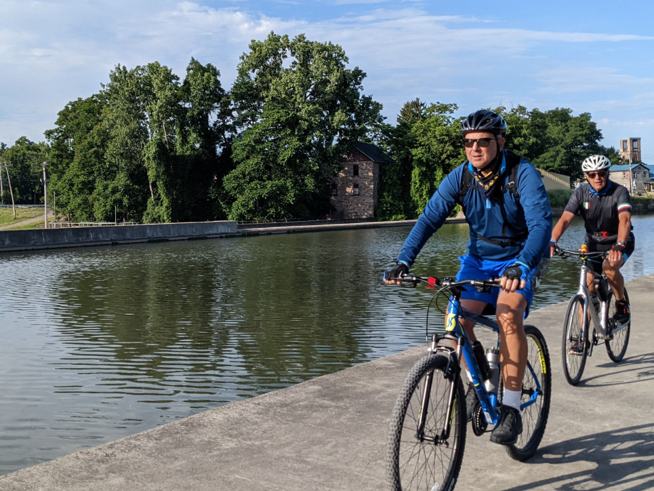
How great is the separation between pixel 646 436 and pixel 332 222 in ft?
203

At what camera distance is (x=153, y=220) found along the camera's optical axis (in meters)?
64.0

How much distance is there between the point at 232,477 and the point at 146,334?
7490mm

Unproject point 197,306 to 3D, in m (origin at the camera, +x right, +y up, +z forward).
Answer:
(-2.52, -1.19, 14.20)

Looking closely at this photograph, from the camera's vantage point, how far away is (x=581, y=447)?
4.64 meters

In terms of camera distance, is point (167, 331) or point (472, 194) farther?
point (167, 331)

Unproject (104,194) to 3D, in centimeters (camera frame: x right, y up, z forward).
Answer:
(-2040, 464, 6646)

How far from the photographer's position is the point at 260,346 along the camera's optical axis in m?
10.2

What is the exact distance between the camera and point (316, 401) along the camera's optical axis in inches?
220

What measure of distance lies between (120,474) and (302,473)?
1.00 meters

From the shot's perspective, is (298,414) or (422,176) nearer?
(298,414)

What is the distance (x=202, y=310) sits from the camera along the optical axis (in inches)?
541

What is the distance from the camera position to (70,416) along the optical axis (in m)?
6.80

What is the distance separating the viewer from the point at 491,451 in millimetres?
4598

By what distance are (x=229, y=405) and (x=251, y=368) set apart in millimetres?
3448

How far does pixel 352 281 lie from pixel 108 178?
54125 mm

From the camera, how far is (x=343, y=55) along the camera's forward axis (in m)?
64.1

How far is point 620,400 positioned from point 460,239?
31.2 meters

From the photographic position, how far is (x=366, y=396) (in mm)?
5776

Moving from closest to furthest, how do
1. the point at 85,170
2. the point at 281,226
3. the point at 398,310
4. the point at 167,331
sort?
1. the point at 167,331
2. the point at 398,310
3. the point at 281,226
4. the point at 85,170

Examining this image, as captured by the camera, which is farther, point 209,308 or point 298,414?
point 209,308

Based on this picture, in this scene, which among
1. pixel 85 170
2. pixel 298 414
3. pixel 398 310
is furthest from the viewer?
pixel 85 170

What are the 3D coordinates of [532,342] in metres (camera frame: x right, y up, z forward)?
(1.24, -0.59, 4.58)
